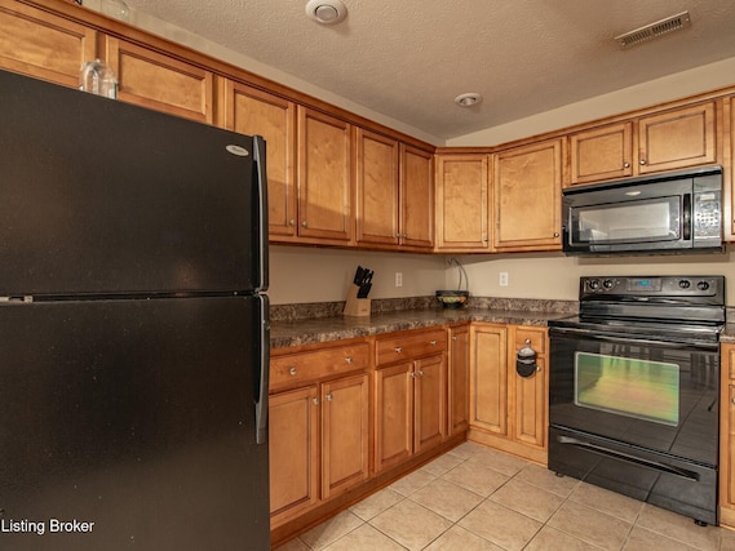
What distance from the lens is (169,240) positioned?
110 centimetres

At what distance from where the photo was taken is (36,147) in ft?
2.94

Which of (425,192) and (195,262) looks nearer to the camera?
(195,262)

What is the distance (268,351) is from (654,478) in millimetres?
2106

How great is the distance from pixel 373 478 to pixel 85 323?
5.57 feet

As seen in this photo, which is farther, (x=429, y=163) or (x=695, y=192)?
(x=429, y=163)

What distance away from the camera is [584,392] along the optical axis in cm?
226

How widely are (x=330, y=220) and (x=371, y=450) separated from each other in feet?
4.25

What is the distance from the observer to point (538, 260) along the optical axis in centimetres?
303

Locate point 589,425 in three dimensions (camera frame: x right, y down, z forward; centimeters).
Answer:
(127, 86, 224)

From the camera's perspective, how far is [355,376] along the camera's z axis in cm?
200

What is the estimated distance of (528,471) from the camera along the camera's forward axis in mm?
2407

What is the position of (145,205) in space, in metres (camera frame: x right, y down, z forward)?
(-0.61, -0.19, 1.05)

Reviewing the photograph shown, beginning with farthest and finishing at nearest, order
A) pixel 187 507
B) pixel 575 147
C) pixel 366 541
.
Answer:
pixel 575 147 → pixel 366 541 → pixel 187 507

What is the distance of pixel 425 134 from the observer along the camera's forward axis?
11.2 feet

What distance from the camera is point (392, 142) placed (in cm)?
259

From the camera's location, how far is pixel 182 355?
113 cm

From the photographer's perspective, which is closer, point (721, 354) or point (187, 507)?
point (187, 507)

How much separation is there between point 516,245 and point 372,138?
1284mm

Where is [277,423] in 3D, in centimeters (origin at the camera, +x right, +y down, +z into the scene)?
(-40, 65, 168)

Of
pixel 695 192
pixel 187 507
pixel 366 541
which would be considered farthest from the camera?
pixel 695 192

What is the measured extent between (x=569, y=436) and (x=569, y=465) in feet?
0.54

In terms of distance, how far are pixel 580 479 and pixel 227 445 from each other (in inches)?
82.5
